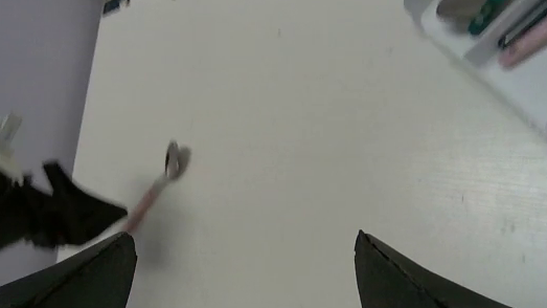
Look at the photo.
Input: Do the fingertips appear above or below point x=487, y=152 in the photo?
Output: Below.
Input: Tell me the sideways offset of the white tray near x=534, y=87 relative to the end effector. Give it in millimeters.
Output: Right 204 millimeters.
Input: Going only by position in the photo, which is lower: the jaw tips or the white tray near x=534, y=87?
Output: The jaw tips.
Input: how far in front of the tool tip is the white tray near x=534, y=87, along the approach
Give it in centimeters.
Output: 16.7 centimeters.
